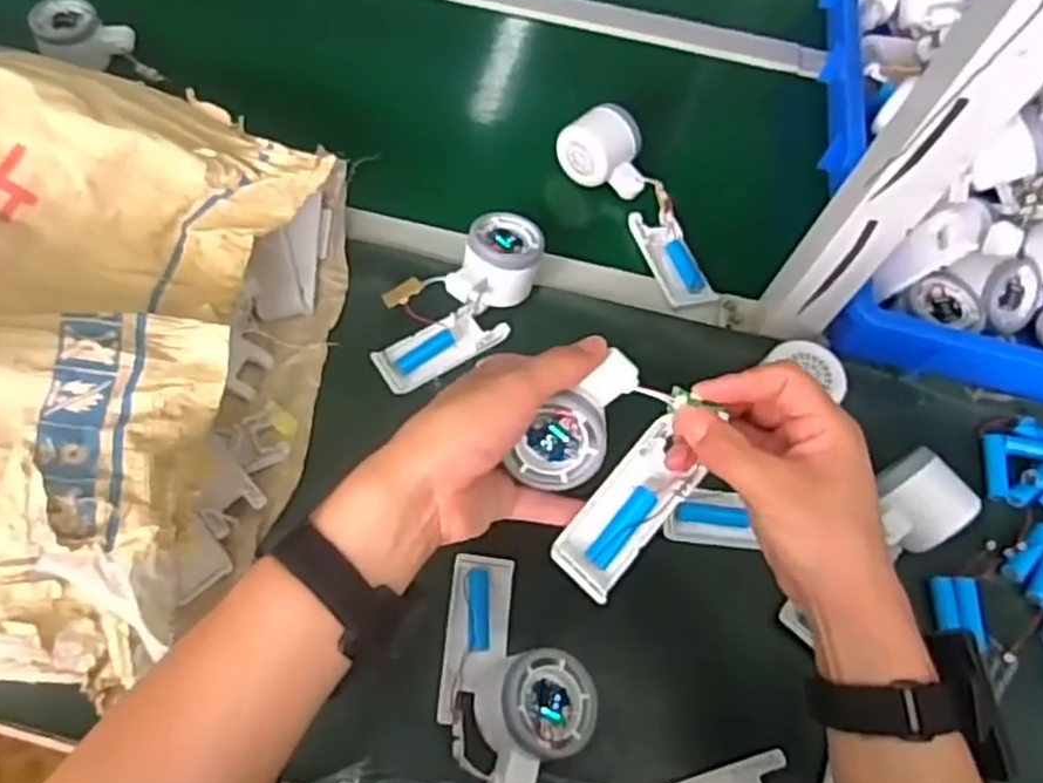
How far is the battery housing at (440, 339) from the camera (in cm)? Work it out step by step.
Edges: (389, 391), (508, 324)
Actual span ≈ 10.5 cm
Span in pixels = sqrt((508 - 389)^2 + (391 - 324)^2) = 137 px
Focal length ≈ 800 px
Distance = focal length * actual span / span in pixels = 800 * 10.5 / 137 = 61.3 cm
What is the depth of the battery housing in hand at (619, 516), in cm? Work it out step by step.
Edges: (681, 404), (556, 564)
Actual span ≈ 11.1 cm
Span in pixels = sqrt((681 - 556)^2 + (564 - 404)^2) = 203 px
Distance = focal length * actual span / span in pixels = 800 * 11.1 / 203 = 43.7 cm
